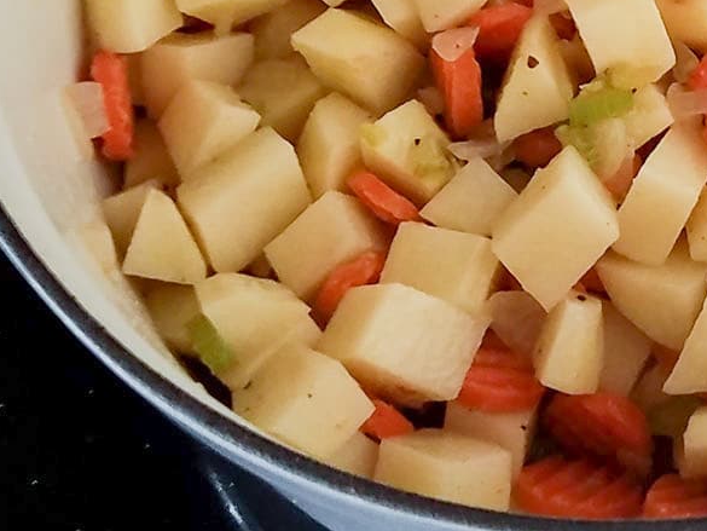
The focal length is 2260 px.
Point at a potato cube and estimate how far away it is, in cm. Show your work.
Position in the image: (555, 229)
Edge pixels: (527, 290), (585, 162)
Size in the image = sqrt((585 - 527)**2 + (290 - 162)**2) = 141 px
True size ~ 2.6 cm
Distance = focal length * true size / size in the image = 2260 * 2.6 / 141 = 41.7 cm
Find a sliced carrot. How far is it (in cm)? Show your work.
Position in the image: (575, 490)
Edge pixels: (511, 485), (641, 496)
Size in the image = sqrt((641 - 511)**2 + (496 - 485)**2) = 130 px
True size ~ 2.4 cm
Distance = focal length * true size / size in the image = 2260 * 2.4 / 130 = 41.7 cm
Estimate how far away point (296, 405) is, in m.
0.400
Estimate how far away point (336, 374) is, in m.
0.404
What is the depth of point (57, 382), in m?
0.461
